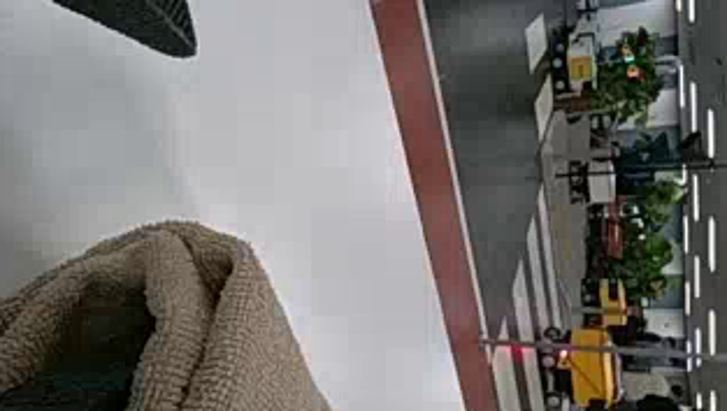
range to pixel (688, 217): 323.0 inches.
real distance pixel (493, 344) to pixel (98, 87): 141.8 inches.
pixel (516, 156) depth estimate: 193.9 inches.
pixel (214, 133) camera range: 10.0 inches.
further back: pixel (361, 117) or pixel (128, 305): Pixel (361, 117).
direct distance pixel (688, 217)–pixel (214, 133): 383.4 inches.
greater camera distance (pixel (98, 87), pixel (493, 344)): Pixel (493, 344).
